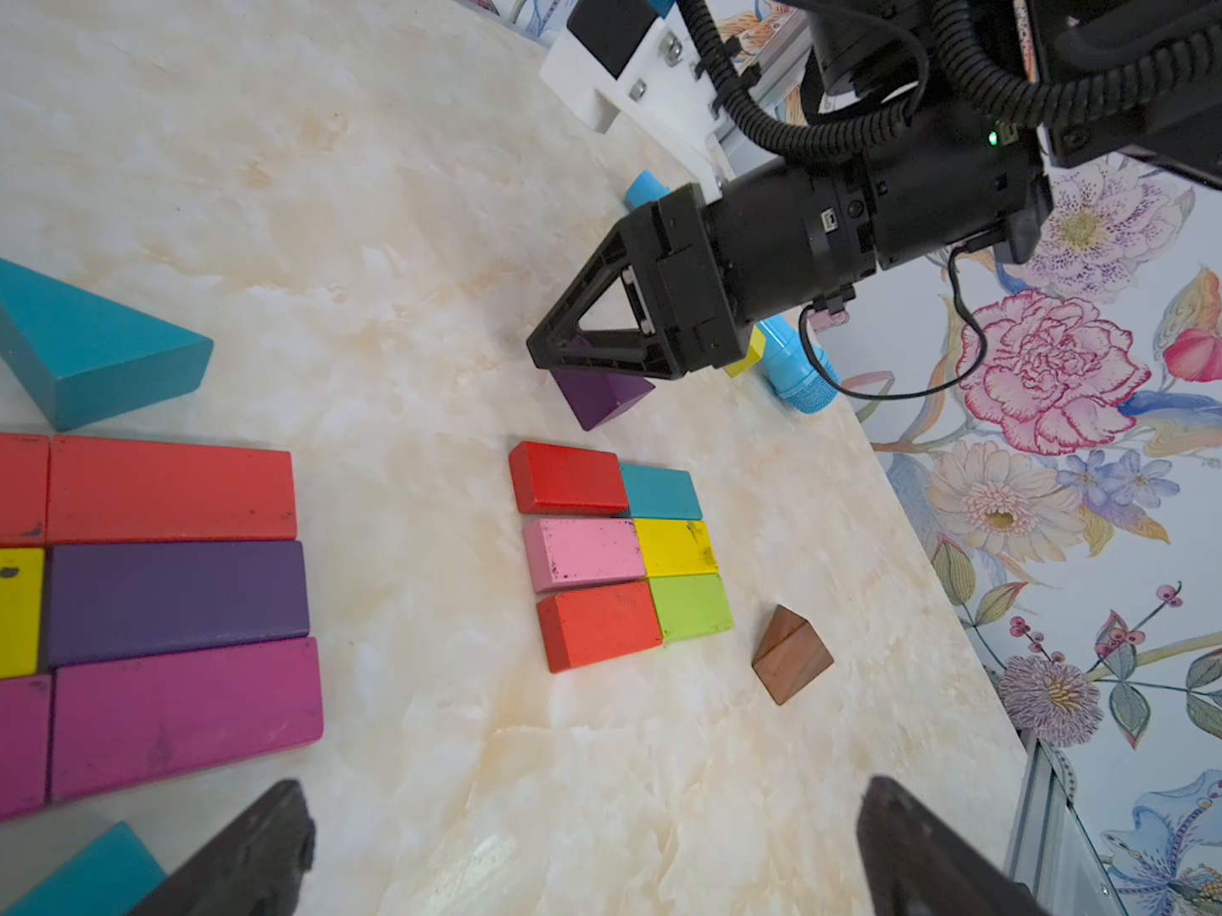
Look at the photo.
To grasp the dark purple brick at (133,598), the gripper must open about 3 centimetres.
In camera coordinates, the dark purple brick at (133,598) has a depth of 15 centimetres.
